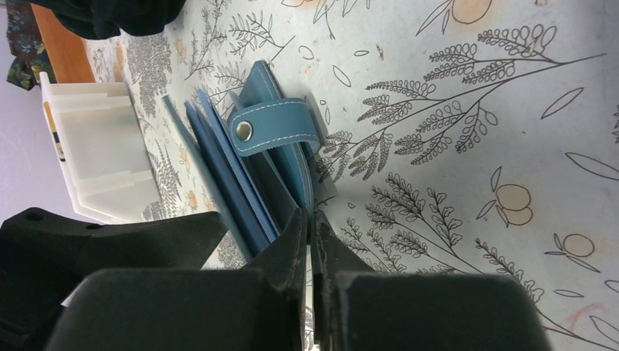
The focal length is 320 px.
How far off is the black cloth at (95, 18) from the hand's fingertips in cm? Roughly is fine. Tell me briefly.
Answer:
From the end effector fingertips to the black cloth at (95, 18) it is 19 cm.
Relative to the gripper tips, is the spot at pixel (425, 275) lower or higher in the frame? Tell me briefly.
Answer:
The spot at pixel (425, 275) is lower in the frame.
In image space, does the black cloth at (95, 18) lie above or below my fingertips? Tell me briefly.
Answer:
The black cloth at (95, 18) appears above the fingertips in the camera image.
